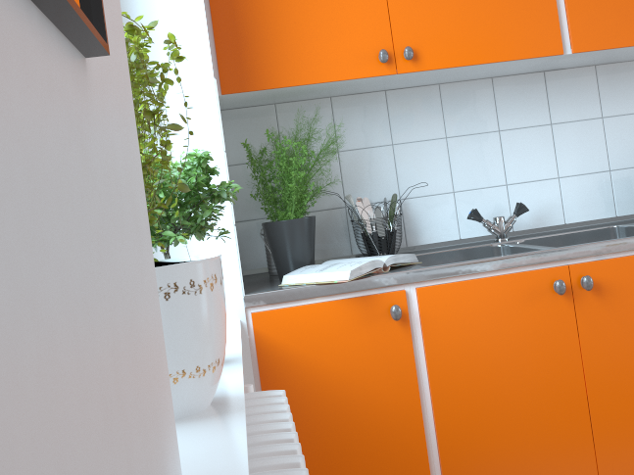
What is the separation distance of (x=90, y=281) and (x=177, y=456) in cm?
43

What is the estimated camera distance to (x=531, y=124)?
2.94 m

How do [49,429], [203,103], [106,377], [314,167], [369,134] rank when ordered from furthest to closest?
[369,134] → [314,167] → [203,103] → [106,377] → [49,429]

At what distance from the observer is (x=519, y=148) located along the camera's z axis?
9.65ft

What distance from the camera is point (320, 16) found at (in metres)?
2.51

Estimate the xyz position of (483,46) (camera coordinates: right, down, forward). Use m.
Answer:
(0.50, -0.57, 2.55)

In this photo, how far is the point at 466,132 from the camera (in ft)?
9.58

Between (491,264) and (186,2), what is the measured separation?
103 cm

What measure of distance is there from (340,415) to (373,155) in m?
0.99

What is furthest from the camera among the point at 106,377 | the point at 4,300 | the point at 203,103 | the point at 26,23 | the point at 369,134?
the point at 369,134

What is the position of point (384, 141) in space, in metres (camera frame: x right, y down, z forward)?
(0.23, -0.32, 2.90)

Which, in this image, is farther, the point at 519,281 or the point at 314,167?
the point at 314,167

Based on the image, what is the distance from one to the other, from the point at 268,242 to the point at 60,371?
203 centimetres

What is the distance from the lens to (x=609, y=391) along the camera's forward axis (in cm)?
229

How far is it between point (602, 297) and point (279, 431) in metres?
1.21

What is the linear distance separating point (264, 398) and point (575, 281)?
1.05m

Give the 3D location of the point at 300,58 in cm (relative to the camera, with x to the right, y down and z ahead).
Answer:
(-5, -52, 250)

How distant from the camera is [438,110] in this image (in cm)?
291

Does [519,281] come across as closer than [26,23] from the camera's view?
No

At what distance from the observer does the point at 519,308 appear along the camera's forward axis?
7.43 feet

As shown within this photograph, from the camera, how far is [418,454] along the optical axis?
2.25 metres

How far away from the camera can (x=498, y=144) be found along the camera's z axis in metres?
2.93

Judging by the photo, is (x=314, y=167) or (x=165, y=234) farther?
(x=314, y=167)
